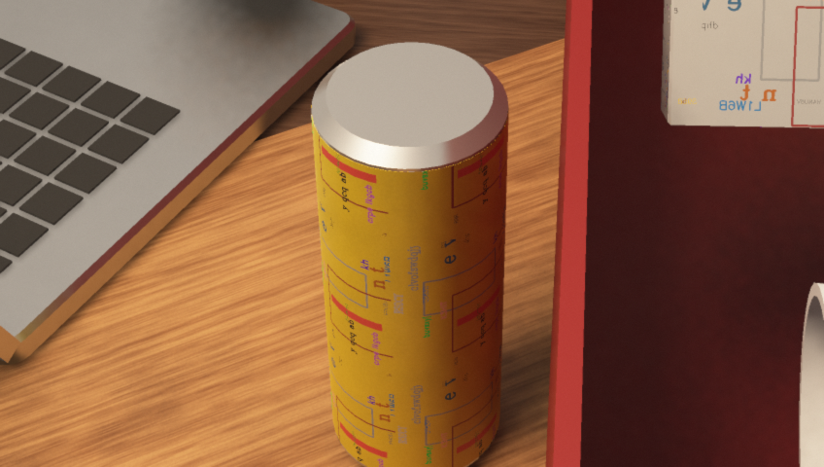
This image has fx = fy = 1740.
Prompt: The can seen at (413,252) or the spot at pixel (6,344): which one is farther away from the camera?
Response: the spot at pixel (6,344)

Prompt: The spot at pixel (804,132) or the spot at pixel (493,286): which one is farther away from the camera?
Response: the spot at pixel (804,132)

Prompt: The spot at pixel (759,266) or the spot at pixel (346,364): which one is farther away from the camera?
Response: the spot at pixel (759,266)

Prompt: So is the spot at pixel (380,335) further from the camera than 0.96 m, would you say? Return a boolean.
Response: false

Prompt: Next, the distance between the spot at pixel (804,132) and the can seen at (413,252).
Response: roughly 0.241 m

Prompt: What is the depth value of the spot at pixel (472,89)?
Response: roughly 0.465 m

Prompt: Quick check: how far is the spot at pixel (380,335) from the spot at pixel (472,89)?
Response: roughly 0.077 m

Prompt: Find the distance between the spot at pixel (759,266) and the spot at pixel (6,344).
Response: roughly 0.256 m

